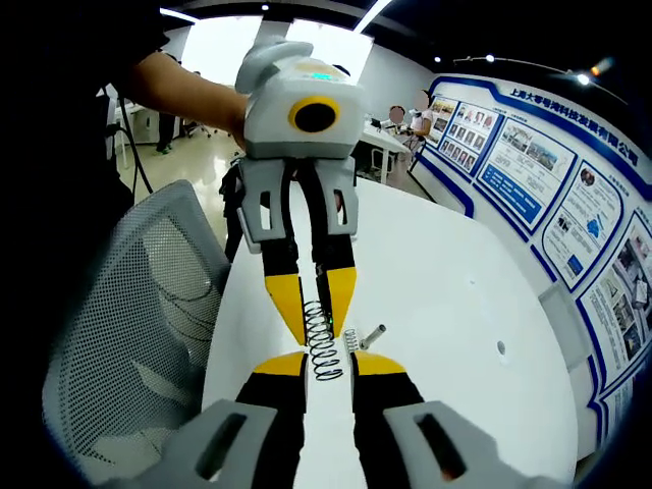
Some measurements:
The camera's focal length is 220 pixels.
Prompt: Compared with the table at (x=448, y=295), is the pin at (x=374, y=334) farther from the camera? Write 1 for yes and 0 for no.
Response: 0

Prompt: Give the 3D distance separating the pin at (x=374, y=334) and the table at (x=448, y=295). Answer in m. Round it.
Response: 0.28m

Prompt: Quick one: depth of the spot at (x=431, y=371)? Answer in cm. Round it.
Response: 29cm

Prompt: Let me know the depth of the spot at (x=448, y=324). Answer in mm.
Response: 375mm

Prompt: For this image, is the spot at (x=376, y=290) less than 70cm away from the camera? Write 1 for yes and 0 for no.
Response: 1

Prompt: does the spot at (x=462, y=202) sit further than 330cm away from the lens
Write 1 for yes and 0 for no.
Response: 0

